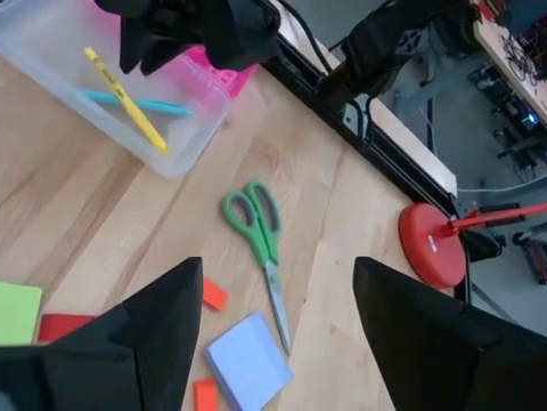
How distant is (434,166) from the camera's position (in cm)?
77.0

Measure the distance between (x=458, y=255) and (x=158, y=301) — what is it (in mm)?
670

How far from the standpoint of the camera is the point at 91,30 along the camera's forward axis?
38.5 centimetres

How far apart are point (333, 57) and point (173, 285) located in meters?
0.670

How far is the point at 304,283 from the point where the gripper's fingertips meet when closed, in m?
0.344

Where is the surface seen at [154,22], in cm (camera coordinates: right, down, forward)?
(-9.0, -13.8, 27.2)

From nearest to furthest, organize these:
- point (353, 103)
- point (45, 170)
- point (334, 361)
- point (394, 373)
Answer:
point (394, 373) < point (45, 170) < point (334, 361) < point (353, 103)

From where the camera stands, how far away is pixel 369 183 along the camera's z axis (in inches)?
24.28

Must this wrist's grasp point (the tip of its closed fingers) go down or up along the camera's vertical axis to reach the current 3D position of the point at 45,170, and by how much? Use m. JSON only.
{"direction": "up", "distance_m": 0.050}

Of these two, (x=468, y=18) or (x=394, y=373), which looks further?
(x=468, y=18)

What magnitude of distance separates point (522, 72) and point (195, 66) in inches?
93.53

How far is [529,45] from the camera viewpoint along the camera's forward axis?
295.9 centimetres

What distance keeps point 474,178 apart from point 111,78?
3.350 metres

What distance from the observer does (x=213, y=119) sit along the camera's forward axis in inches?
17.19

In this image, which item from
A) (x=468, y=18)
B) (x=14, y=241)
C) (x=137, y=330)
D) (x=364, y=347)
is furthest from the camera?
(x=468, y=18)

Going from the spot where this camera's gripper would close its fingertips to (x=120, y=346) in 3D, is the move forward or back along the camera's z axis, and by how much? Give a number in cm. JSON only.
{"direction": "back", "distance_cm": 5.4}

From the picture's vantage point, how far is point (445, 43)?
9.948ft

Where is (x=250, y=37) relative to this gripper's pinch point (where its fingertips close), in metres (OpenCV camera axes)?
(-0.018, -0.143, 0.161)

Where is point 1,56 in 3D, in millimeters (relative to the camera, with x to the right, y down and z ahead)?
(-249, -136, 315)

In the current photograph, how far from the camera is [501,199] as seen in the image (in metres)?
2.988

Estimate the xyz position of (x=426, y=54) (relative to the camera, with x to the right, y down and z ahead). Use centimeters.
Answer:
(128.2, -127.4, 322.8)

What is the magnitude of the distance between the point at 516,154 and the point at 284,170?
4089mm

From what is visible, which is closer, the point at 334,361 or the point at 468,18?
the point at 334,361

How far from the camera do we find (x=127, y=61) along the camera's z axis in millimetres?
315

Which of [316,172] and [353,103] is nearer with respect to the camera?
[316,172]

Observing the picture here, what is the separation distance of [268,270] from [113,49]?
0.297 meters

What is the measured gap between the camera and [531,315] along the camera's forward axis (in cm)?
291.0
